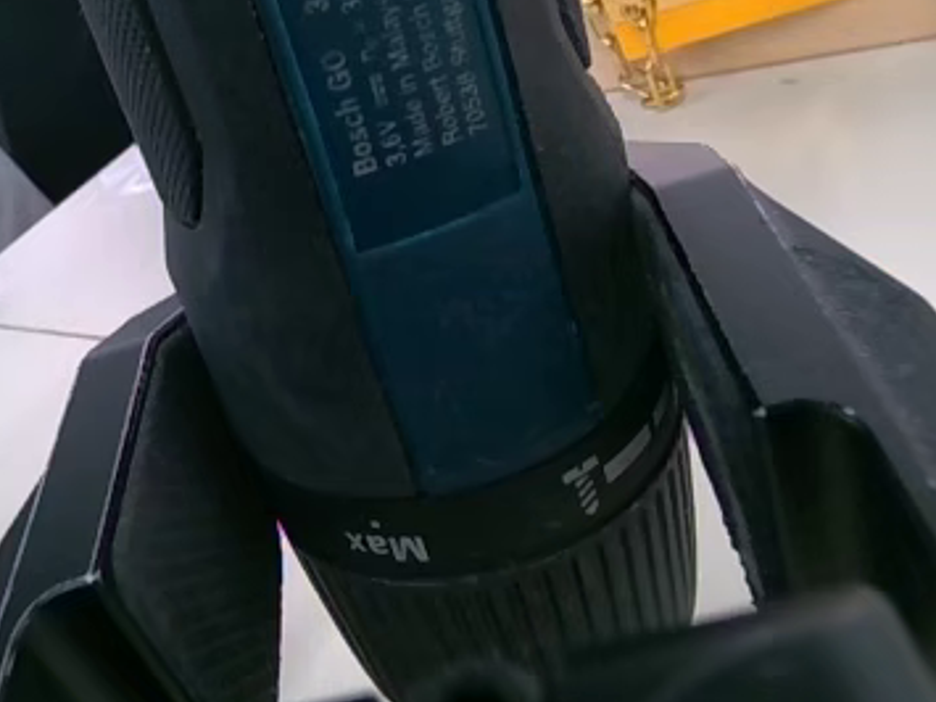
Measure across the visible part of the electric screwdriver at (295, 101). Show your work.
Actual size ≈ 3.0 cm
Endpoints: (143, 152), (575, 8)
Size in pixels = √((575 − 143)² + (152 − 8)²) = 455 px
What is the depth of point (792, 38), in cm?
37.8
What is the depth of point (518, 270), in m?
0.069
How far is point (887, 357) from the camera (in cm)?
6.0
